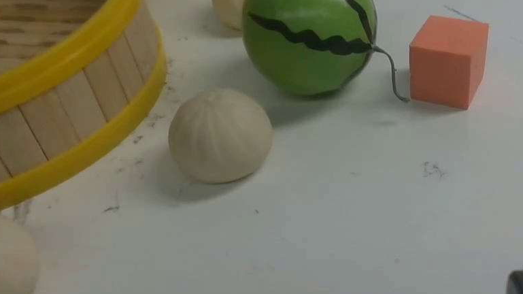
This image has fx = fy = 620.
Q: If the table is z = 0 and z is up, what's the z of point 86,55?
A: 0.06 metres.
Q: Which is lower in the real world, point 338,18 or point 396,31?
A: Point 396,31.
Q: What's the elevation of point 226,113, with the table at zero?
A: 0.04 metres.
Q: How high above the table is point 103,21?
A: 0.06 metres.
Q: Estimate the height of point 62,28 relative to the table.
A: 0.03 metres.
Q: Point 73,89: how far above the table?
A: 0.04 metres.
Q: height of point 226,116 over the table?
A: 0.04 metres.
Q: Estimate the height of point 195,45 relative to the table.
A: 0.00 metres.
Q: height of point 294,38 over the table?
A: 0.05 metres.
